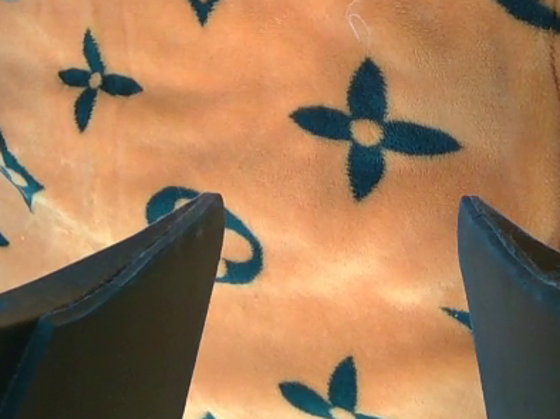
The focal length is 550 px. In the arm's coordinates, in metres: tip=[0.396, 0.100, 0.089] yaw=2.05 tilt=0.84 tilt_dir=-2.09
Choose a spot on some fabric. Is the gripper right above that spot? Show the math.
Fabric: pixel (340, 16)
Where the gripper would land: (430, 164)
Error right in the image: about -0.035 m
Error up in the image: about 0.052 m
Image right, in the arm's axes = (cos(yaw), sin(yaw)) = (cos(2.05), sin(2.05)) = (-0.461, 0.887)
Image up, in the arm's axes = (-sin(yaw), cos(yaw)) = (-0.887, -0.461)
Move = error right * image right + error up * image up = -0.035 * (-0.461, 0.887) + 0.052 * (-0.887, -0.461) = (-0.030, -0.055) m
Goal = tip + move = (0.396, 0.100) + (-0.030, -0.055) = (0.366, 0.045) m
Distance to move = sqrt((-0.030)^2 + (-0.055)^2) = 0.063 m
Lined up (within 0.02 m)? 0.063 >= 0.02, so no
